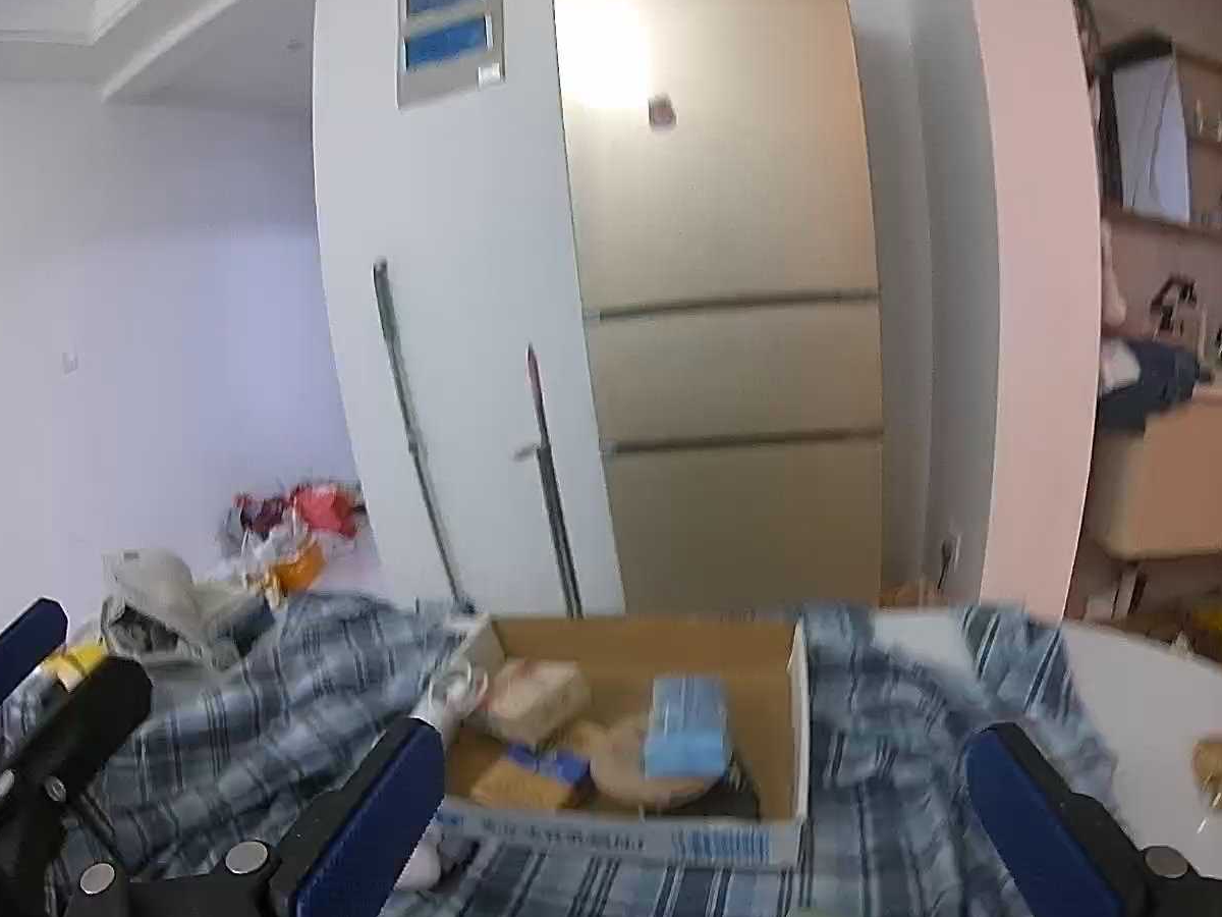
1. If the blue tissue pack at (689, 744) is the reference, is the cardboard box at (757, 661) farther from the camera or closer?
farther
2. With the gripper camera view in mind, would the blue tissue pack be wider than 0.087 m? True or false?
False.
